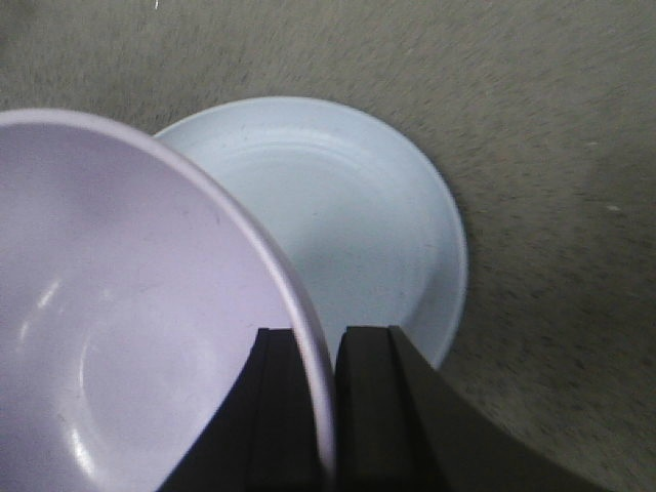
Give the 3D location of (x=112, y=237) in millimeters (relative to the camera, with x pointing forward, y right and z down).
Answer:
(148, -62, 2)

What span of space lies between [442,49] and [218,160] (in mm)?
191

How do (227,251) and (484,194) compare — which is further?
(484,194)

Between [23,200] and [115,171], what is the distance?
30 mm

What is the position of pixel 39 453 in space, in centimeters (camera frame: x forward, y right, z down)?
(14.9, -8.4, 6.5)

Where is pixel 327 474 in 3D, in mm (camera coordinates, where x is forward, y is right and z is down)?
(75, 0, 36)

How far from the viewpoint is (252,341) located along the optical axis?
5.64 inches

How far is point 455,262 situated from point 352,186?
0.271ft

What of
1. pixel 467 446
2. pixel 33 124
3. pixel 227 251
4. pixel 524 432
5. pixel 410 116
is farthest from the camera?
pixel 410 116

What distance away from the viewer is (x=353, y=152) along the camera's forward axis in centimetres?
32.4

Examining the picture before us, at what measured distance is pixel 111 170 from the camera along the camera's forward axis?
0.13 metres

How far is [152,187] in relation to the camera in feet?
0.42

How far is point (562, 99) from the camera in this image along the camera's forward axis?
1.156 feet

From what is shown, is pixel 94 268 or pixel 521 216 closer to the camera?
pixel 94 268

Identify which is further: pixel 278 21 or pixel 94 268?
pixel 278 21

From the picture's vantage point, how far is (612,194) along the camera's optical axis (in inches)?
12.31

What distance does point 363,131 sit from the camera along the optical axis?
12.67 inches

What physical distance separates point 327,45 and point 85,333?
1.014ft

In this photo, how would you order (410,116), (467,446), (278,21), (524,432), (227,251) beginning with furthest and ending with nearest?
(278,21) > (410,116) > (524,432) > (227,251) > (467,446)

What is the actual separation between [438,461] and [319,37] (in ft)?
1.27

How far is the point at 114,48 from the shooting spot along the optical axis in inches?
16.52

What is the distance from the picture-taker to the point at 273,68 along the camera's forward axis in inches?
15.46

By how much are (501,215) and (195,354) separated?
0.22 m
